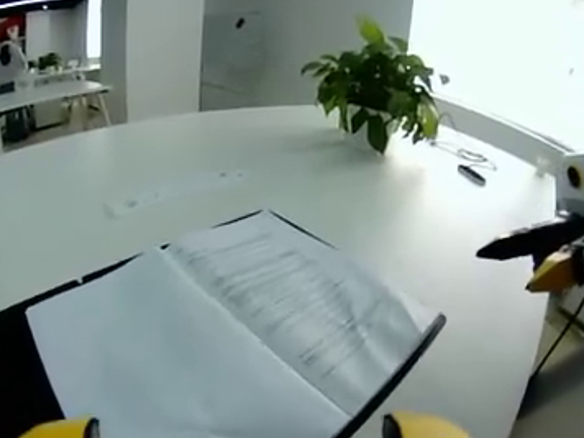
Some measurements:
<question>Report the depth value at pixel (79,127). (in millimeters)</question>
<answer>3698 millimeters.</answer>
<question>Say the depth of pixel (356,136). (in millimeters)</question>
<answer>937 millimeters.</answer>
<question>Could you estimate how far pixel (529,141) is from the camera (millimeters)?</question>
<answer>1890 millimeters.</answer>
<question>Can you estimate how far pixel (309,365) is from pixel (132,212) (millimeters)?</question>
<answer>366 millimeters.</answer>
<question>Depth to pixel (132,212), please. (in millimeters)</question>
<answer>496 millimeters.</answer>
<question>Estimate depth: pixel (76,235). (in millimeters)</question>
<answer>423 millimeters.</answer>
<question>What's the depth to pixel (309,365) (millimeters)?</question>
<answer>285 millimeters.</answer>
